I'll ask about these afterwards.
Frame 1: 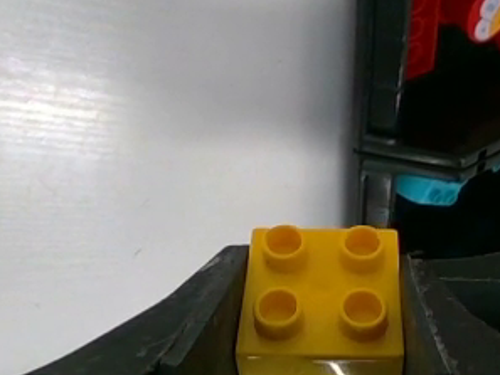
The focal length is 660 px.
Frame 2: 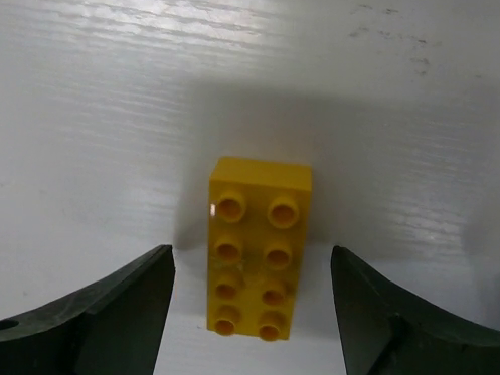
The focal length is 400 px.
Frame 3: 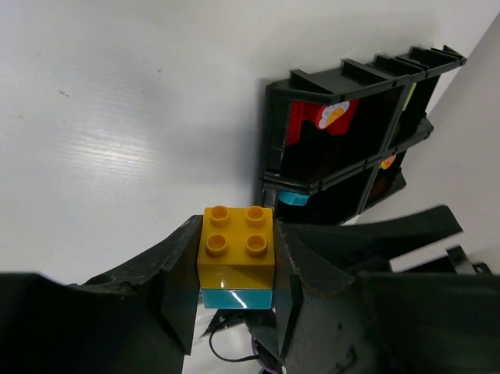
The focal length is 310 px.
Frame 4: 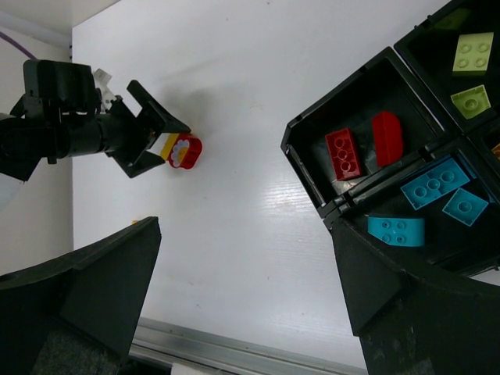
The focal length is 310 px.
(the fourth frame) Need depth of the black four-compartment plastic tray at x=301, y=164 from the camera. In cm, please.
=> Depth: 41.1 centimetres.
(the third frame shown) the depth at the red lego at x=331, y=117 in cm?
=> Depth: 39.2 centimetres.
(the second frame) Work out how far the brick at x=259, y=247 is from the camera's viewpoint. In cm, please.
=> Depth: 12.5 centimetres.
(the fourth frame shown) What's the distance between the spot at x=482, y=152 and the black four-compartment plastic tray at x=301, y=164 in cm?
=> Close to 19.9 centimetres.
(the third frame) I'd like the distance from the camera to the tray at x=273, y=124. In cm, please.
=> The camera is 34.1 centimetres from the tray at x=273, y=124.
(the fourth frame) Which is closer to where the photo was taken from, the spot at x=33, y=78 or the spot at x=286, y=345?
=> That's the spot at x=33, y=78.
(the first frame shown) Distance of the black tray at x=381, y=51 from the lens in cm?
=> It's roughly 34.9 centimetres from the lens.
